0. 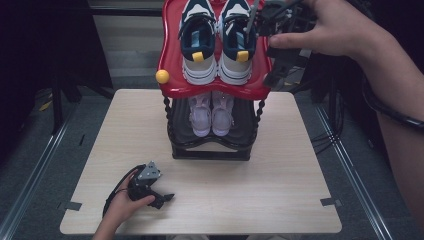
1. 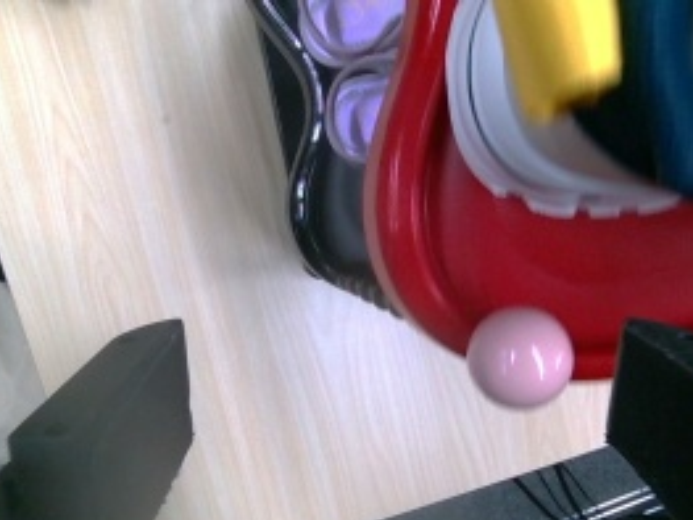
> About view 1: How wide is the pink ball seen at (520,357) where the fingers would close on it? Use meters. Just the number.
0.030
